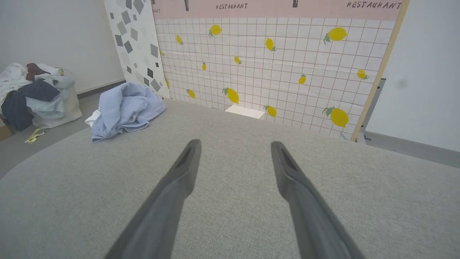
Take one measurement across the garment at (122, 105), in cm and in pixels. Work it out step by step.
Actual size ≈ 12.3 cm
Edge pixels: (116, 86), (131, 131)
Size in the image = √((131 - 116)² + (131 - 86)²) = 47 px
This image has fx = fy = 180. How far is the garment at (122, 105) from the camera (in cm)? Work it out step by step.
Distance = focal length · actual size / size in the image = 180 · 12.3 / 47 = 47.1 cm
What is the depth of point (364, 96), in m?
0.76
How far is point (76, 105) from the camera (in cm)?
134.1
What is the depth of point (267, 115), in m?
1.04
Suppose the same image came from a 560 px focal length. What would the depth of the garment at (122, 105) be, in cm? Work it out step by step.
Distance = focal length · actual size / size in the image = 560 · 12.3 / 47 = 146.6 cm
